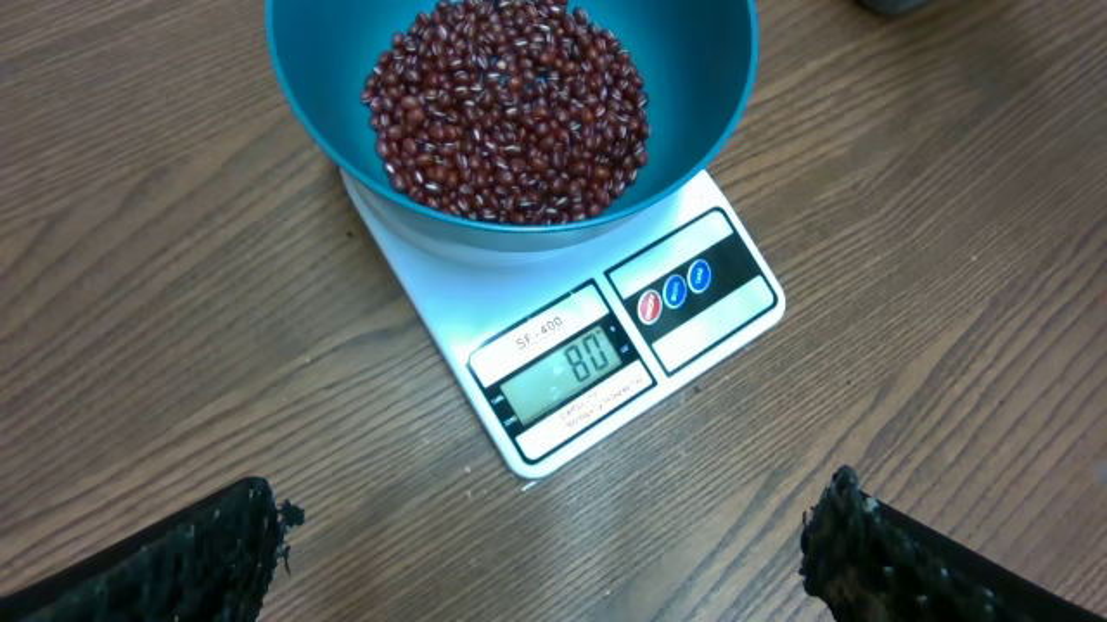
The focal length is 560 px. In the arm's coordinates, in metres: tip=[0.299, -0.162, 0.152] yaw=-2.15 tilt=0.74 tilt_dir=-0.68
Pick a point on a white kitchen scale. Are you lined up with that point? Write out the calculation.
White kitchen scale: pixel (578, 329)
Going straight down, the gripper lands at: (520, 489)
Error right in the image ≈ 0.023 m
Error up in the image ≈ 0.069 m
Image right, in the arm's axes = (cos(yaw), sin(yaw)) = (cos(-2.15), sin(-2.15)) = (-0.547, -0.837)
Image up, in the arm's axes = (-sin(yaw), cos(yaw)) = (0.837, -0.547)
Move = error right * image right + error up * image up = 0.023 * (-0.547, -0.837) + 0.069 * (0.837, -0.547) = (0.045, -0.057) m
Goal = tip + move = (0.299, -0.162) + (0.045, -0.057) = (0.344, -0.219) m
Length of the move = sqrt(0.045^2 + (-0.057)^2) = 0.073 m
Lined up (within 0.02 m)? 0.073 >= 0.02, so no
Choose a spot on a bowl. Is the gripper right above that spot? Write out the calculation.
Bowl: pixel (689, 37)
Going straight down, the gripper lands at: (520, 489)
Error right in the image ≈ 0.062 m
Error up in the image ≈ 0.178 m
Image right, in the arm's axes = (cos(yaw), sin(yaw)) = (cos(-2.15), sin(-2.15)) = (-0.547, -0.837)
Image up, in the arm's axes = (-sin(yaw), cos(yaw)) = (0.837, -0.547)
Move = error right * image right + error up * image up = 0.062 * (-0.547, -0.837) + 0.178 * (0.837, -0.547) = (0.115, -0.149) m
Goal = tip + move = (0.299, -0.162) + (0.115, -0.149) = (0.414, -0.311) m
Length of the move = sqrt(0.115^2 + (-0.149)^2) = 0.188 m
Lined up (within 0.02 m)? 0.188 >= 0.02, so no
